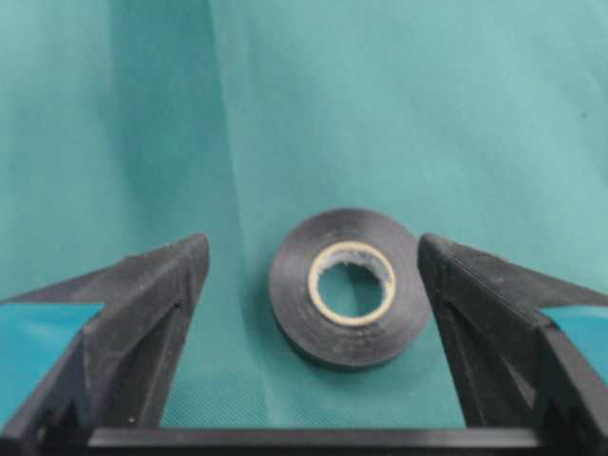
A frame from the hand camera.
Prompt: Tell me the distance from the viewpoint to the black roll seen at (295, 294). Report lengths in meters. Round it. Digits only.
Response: 0.25

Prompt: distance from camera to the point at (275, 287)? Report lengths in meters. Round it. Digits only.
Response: 0.25

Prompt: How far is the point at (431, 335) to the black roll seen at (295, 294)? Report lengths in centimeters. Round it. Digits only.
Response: 6

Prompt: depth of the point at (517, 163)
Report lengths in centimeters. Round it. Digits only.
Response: 30

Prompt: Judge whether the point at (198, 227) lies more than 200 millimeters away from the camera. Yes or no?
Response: Yes.

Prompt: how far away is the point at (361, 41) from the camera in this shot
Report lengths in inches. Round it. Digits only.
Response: 13

